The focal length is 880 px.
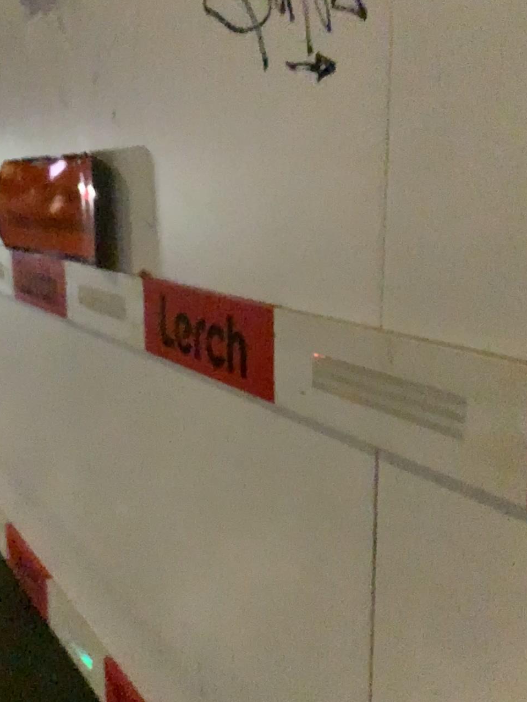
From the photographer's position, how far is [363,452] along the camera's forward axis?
1164 millimetres

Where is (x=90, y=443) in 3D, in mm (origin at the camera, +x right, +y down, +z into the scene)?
(-418, 226, 2122)

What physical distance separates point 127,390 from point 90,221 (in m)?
0.38

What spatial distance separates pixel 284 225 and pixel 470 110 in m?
0.40

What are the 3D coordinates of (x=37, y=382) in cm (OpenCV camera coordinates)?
(-65, 9, 251)

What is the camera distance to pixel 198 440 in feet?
5.27

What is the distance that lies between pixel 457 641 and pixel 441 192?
0.52 meters

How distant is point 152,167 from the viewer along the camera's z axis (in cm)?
169

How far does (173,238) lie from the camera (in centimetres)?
163

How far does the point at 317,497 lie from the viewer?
4.17ft

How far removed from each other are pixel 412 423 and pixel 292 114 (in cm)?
48

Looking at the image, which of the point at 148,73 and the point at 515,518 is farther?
the point at 148,73

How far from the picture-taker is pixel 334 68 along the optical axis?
1143 mm

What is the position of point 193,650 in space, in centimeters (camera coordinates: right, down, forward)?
(-14, 59, 172)

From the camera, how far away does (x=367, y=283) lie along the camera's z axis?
1.13 m

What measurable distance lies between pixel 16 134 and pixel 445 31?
5.73 ft

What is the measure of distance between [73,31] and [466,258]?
1299mm

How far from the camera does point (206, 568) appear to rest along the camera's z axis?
1.63m

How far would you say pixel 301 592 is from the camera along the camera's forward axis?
1340 millimetres
